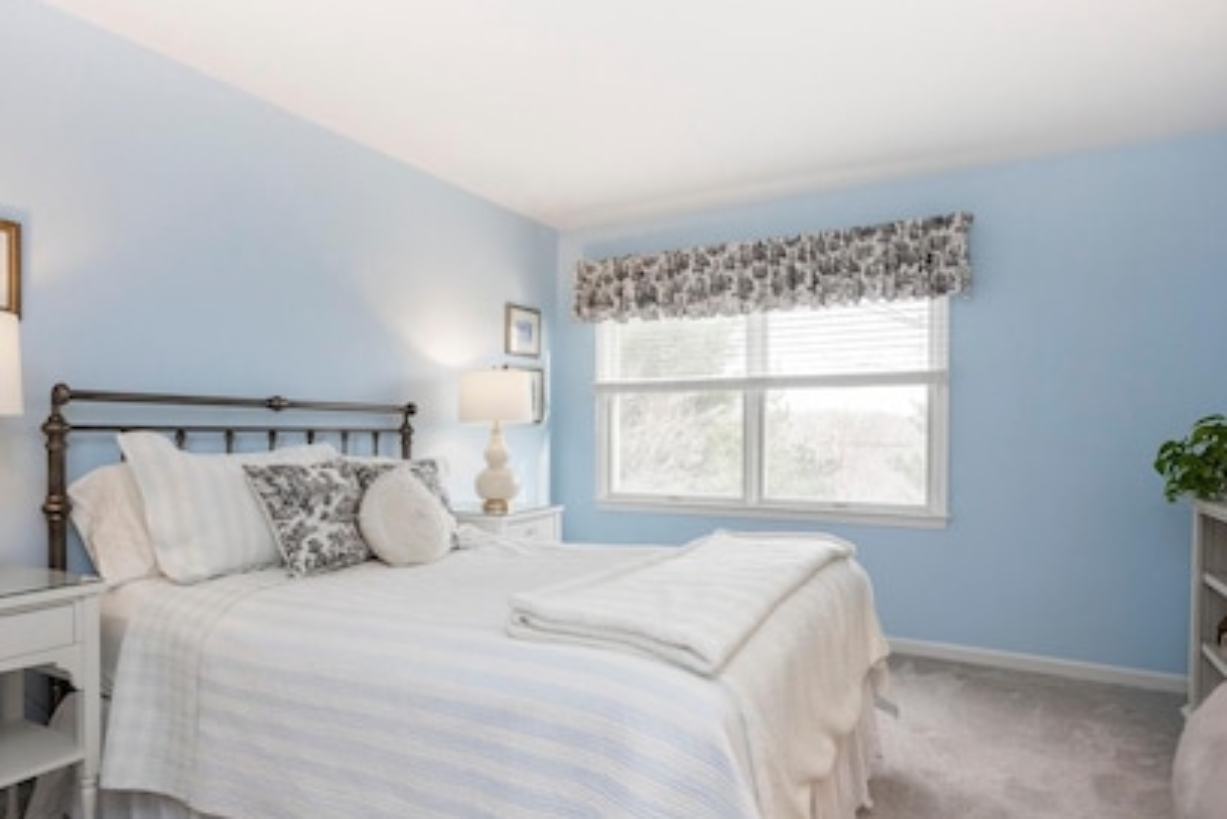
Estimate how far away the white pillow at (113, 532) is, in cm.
240.2
